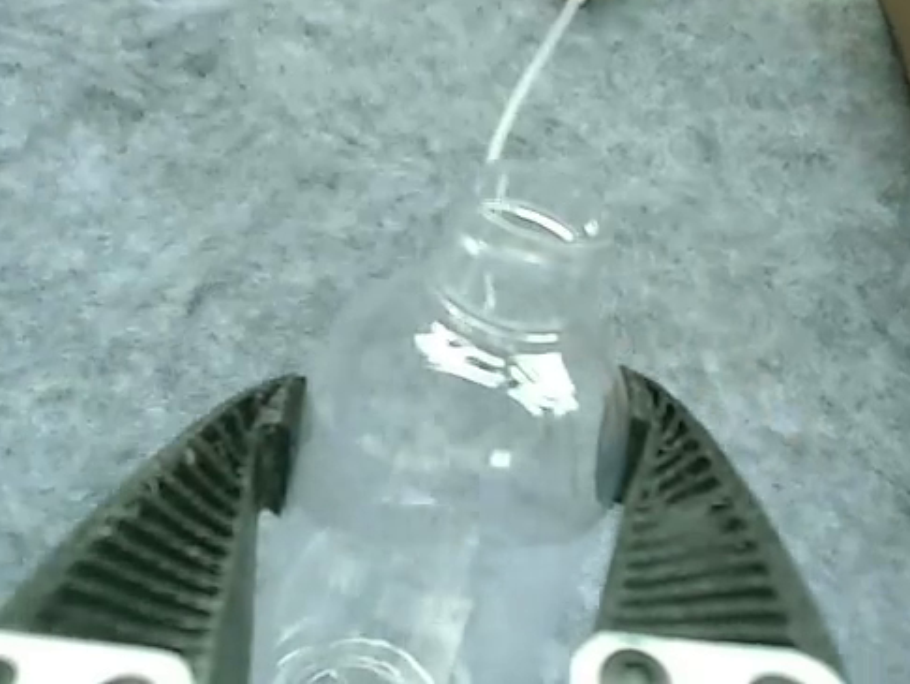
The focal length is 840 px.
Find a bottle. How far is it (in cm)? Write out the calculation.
Pixel: (457, 469)
Opposite edges: (308, 402), (615, 486)
Apparent size = √((615 − 308)² + (486 − 402)²) = 318 px
Real size ≈ 4.3 cm
Depth = focal length × real size ÷ apparent size = 840 × 4.3 ÷ 318 = 11.4 cm
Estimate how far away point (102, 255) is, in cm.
20.3
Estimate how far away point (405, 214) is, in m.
0.207
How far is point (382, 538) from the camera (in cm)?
11.8
